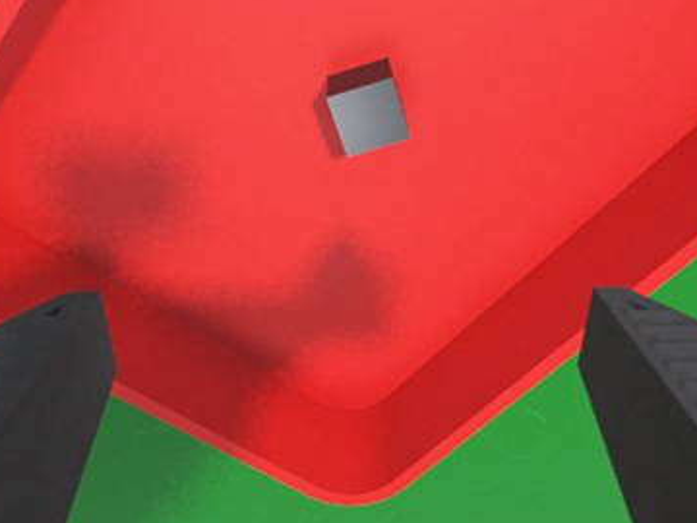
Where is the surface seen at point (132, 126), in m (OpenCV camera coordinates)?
(-0.079, -0.050, 0.242)

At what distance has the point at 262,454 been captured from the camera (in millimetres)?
274

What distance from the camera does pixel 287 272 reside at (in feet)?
0.916

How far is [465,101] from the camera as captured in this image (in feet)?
0.781

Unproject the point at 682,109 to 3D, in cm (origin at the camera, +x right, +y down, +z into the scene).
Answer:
(12.3, -5.6, 24.1)

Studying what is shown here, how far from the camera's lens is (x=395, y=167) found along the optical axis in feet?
0.829

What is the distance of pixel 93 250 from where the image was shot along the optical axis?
0.272 meters

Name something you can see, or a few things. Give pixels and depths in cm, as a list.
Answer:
- block [366,107]: 21.6 cm

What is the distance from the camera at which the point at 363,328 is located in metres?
0.297

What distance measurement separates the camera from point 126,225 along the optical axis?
0.266m

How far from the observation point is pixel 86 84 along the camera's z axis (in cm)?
23.3
